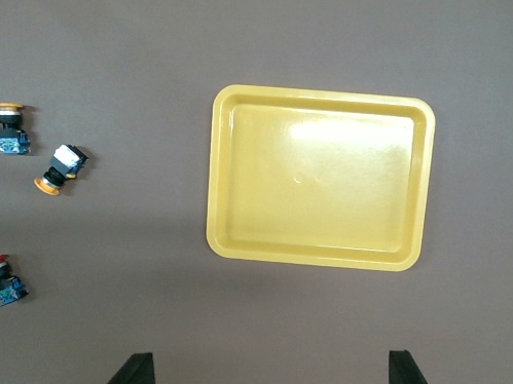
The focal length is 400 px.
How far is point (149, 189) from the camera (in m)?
0.642
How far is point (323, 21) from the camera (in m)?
0.600
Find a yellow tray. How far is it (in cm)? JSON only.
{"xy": [320, 171], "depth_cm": 62.8}
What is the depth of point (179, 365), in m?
0.677
